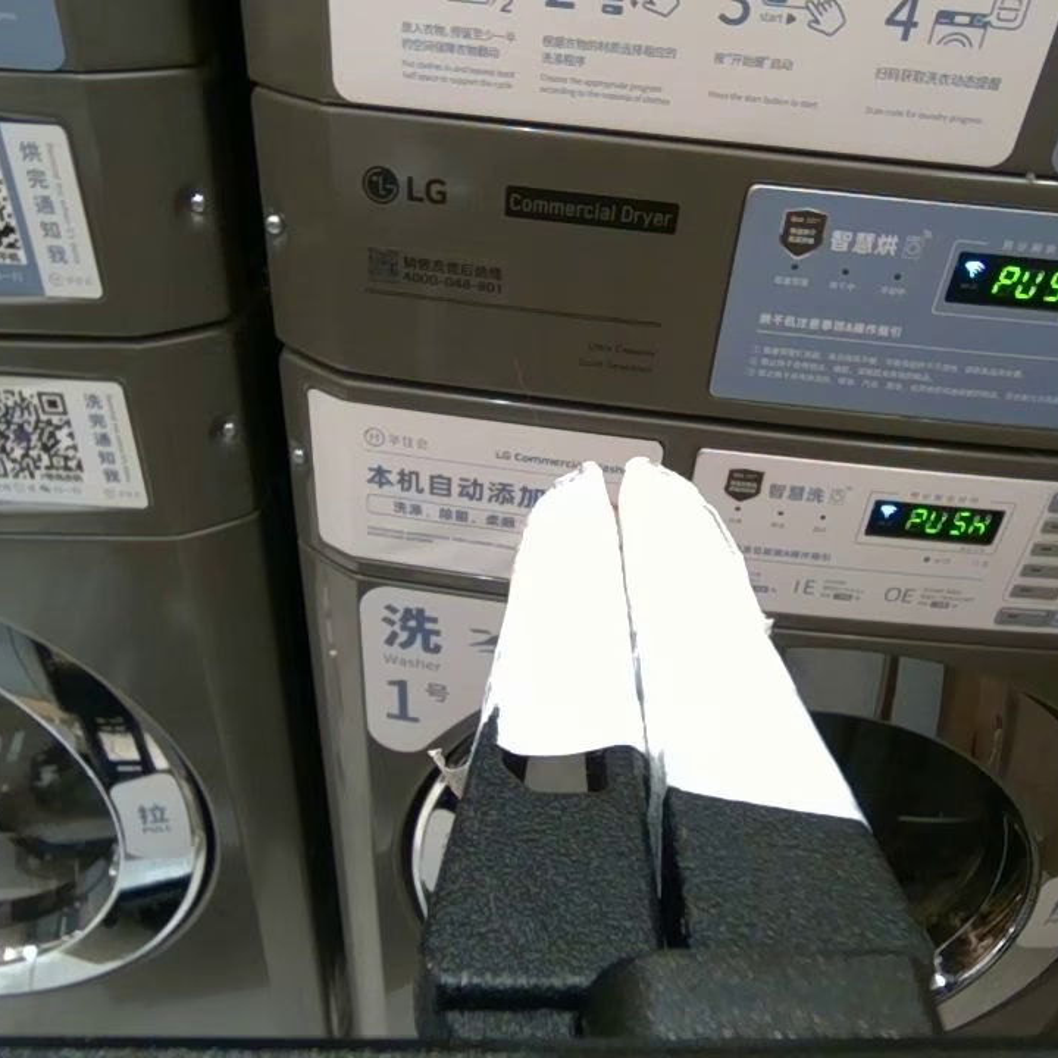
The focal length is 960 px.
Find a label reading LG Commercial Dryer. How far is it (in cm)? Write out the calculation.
Pixel: (592, 207)
Edge pixels: (505, 200), (677, 220)
Span in pixels = sqrt((677 - 505)**2 + (220 - 200)**2) = 173 px
Actual span ~ 7.7 cm
Distance from the camera = focal length * actual span / span in pixels = 960 * 7.7 / 173 = 42.7 cm
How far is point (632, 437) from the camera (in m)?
0.489
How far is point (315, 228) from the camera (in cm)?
45.0
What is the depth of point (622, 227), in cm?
42.4
